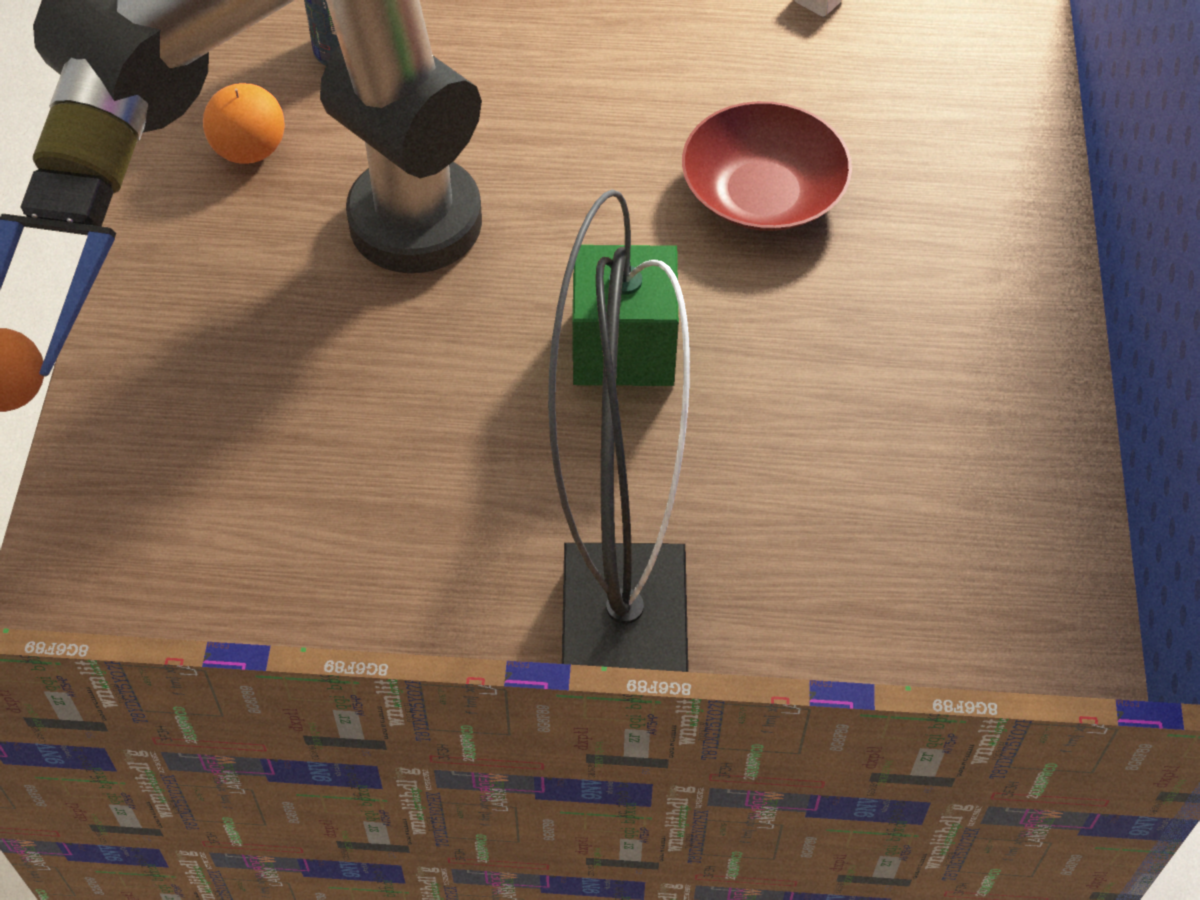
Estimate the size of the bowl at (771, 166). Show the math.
Actual size ≈ 16.3 cm
Edges: (682, 166), (851, 166)
Size in pixels = 851 − 682 = 169 px
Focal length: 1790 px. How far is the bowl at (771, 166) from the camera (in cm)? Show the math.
Depth = focal length × actual size / size in pixels = 1790 × 16.3 / 169 = 172.6 cm
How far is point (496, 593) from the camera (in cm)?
150.2
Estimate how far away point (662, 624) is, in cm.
143.3
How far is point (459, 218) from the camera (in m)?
1.684
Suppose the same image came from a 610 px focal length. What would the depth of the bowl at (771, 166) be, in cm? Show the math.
Depth = focal length × actual size / size in pixels = 610 × 16.3 / 169 = 58.8 cm
